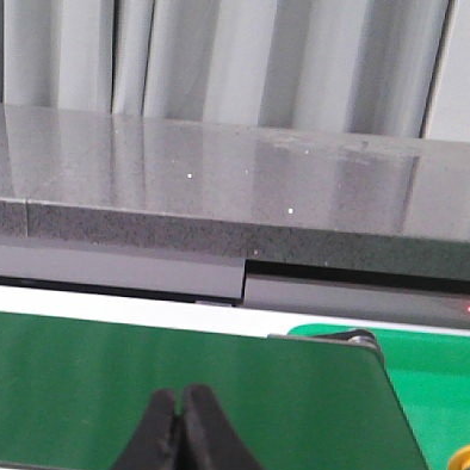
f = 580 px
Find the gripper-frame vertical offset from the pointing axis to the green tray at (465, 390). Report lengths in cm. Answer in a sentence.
The up/down offset of the green tray at (465, 390) from the tool axis, in the gripper frame, is 17.8 cm down.

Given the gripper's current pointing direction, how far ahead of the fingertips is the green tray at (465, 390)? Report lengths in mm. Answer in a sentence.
Counting only the direction the gripper points, the green tray at (465, 390) is ahead of the jaw tips by 300 mm.

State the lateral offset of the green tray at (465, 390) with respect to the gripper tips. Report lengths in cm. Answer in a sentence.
The left/right gap between the gripper fingers and the green tray at (465, 390) measures 22.2 cm right.

